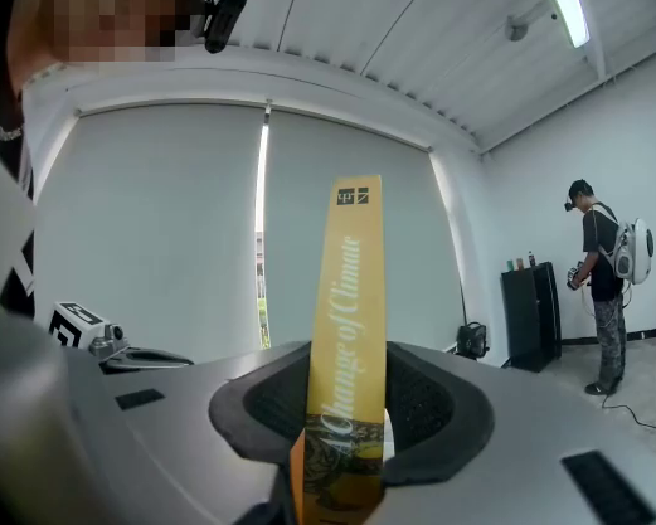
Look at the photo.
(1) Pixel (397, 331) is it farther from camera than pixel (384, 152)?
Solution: no
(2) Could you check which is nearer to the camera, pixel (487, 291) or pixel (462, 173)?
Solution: Pixel (487, 291) is closer to the camera.
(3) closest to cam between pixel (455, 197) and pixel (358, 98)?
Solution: That would be pixel (358, 98).
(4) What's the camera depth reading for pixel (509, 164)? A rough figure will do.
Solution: It's roughly 5 feet from the lens.
